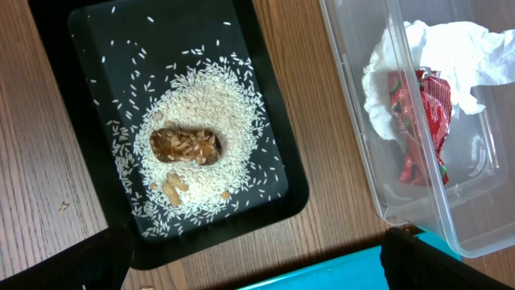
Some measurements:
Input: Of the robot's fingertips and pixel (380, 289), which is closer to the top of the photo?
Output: The robot's fingertips are closer to the top edge than pixel (380, 289).
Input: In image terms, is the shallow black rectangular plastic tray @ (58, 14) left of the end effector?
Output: yes
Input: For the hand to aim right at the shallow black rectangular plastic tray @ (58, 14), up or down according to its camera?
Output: That's a move up.
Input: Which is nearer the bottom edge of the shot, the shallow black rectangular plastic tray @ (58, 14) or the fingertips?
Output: The fingertips are closer to the bottom edge than the shallow black rectangular plastic tray @ (58, 14).
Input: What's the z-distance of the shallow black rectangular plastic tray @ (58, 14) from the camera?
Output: Around 245 millimetres.
